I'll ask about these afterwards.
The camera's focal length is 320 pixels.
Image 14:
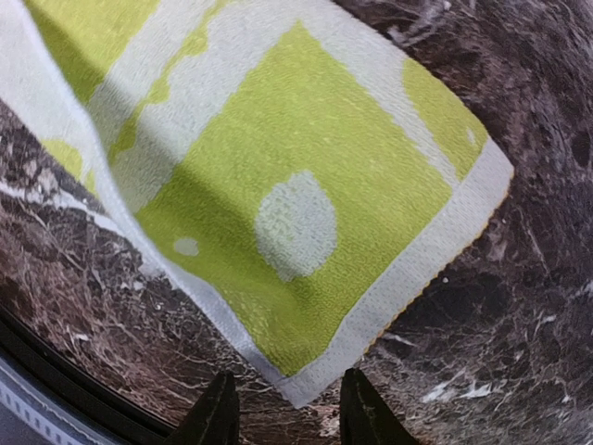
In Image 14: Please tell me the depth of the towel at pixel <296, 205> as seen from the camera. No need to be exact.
About 11 cm.
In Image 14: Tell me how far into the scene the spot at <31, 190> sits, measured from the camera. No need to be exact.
About 12 cm.
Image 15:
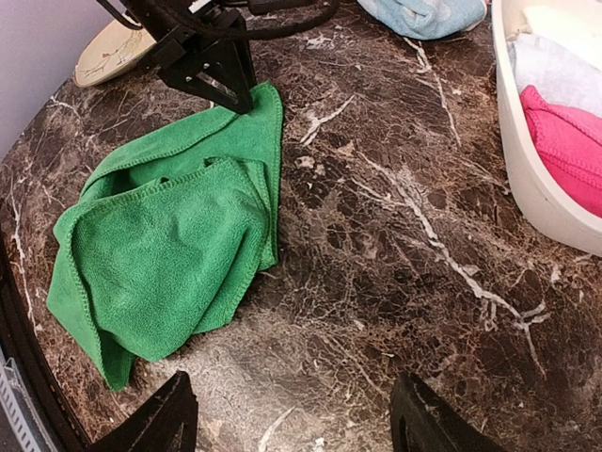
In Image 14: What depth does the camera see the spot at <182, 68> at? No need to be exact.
About 10 cm.
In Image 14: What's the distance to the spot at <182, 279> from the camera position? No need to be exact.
About 12 cm.
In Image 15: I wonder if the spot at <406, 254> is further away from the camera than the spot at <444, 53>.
No.
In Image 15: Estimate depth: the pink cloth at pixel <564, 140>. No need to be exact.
About 16 cm.
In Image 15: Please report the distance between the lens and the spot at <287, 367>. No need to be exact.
About 21 cm.
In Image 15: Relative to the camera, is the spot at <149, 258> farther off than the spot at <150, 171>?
No.
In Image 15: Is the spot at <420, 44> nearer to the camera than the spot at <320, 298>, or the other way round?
The spot at <320, 298>.
